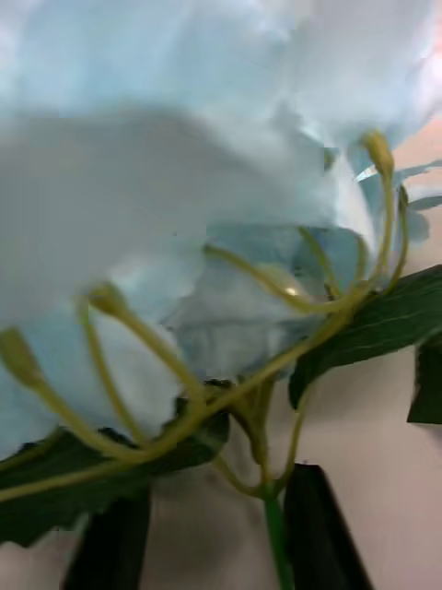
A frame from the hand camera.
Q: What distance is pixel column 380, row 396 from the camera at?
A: ~13.2 cm
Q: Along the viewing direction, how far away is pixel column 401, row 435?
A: ~13.2 cm
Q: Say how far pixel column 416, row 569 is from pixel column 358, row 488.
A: ~3.4 cm
